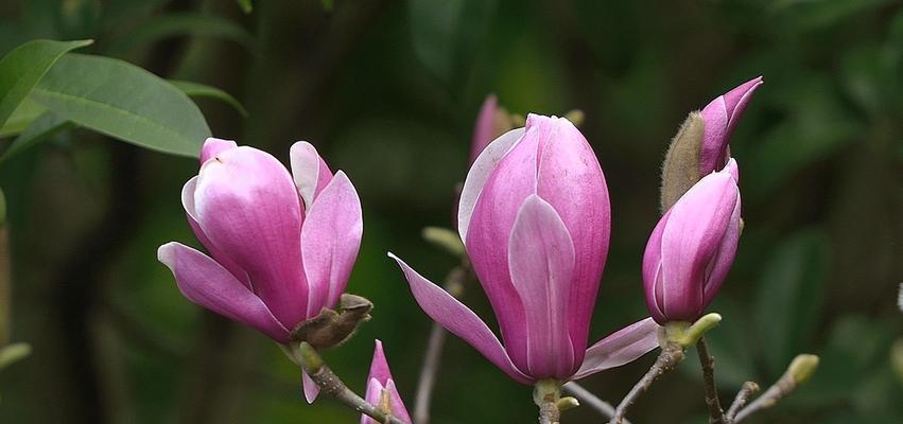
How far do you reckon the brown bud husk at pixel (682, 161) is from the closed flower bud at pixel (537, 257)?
6.0 cm.
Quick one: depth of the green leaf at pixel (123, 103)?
62.7 cm.
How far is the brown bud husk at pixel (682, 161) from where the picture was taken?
56.4 cm.
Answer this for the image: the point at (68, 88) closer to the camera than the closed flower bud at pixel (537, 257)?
Nope.
